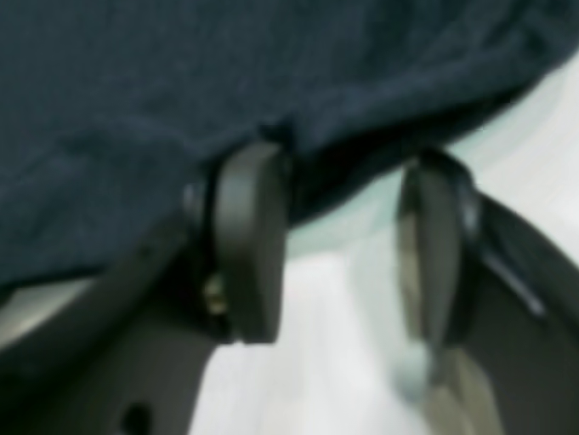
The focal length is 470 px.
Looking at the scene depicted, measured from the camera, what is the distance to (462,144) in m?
0.119

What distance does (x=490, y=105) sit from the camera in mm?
116

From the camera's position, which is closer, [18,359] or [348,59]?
[18,359]

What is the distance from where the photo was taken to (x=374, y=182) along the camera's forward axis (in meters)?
0.130

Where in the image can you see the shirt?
(143, 57)

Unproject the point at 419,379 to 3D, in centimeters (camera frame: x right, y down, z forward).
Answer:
(3.5, 4.4, 12.3)

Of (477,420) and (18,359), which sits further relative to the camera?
(477,420)

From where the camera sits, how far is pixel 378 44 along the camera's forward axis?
5.22 inches

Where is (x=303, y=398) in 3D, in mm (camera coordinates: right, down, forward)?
(4, 54, 139)

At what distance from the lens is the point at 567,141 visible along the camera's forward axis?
0.371 feet

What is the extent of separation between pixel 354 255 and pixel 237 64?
0.073 m

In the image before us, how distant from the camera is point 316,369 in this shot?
138 millimetres

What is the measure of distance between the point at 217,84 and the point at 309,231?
58 mm

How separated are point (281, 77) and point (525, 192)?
80 mm

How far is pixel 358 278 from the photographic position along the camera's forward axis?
0.135 metres

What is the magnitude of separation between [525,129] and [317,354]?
0.283ft

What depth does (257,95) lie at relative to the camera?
0.149 meters

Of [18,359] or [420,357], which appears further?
[420,357]
